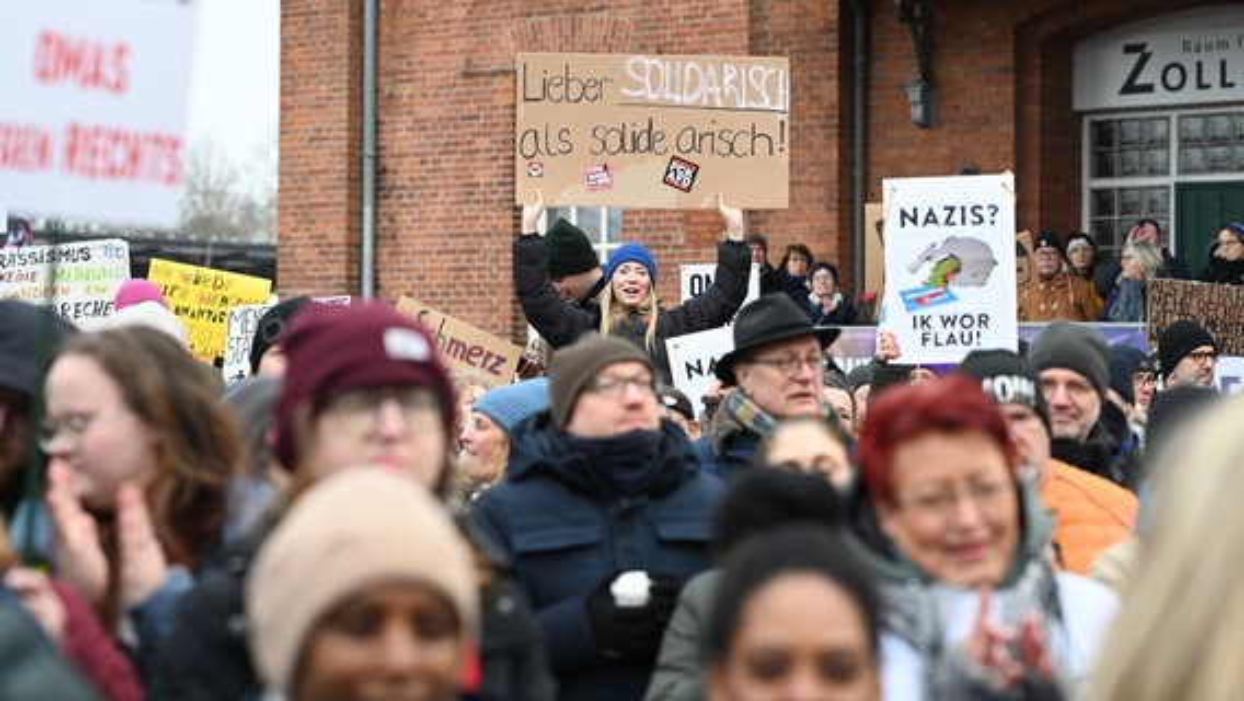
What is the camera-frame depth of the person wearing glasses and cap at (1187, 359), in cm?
1089.8
